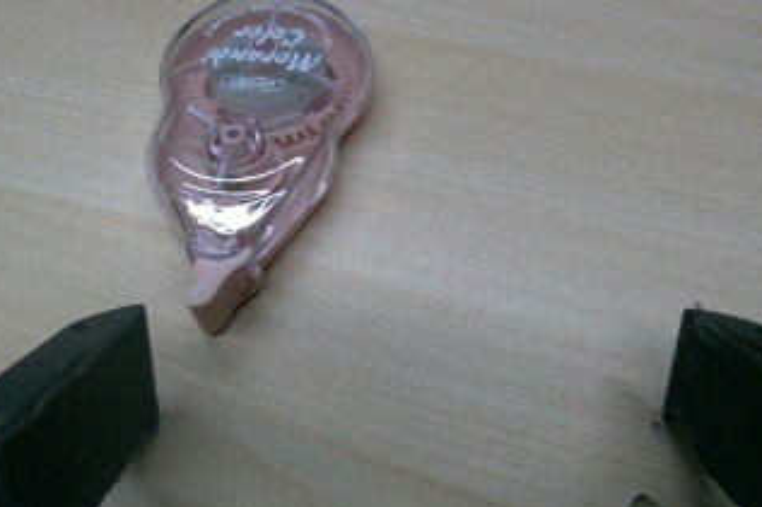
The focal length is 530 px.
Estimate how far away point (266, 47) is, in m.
0.123
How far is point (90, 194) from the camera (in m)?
0.123
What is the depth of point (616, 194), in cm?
12.3
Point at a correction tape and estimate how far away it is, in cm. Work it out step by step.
Location: (266, 61)
Opposite edges: (162, 120), (325, 193)
Apparent size = √((325 − 162)² + (193 − 120)²) = 179 px
Real size ≈ 4.0 cm
Distance = focal length × real size ÷ apparent size = 530 × 4.0 ÷ 179 = 11.8 cm
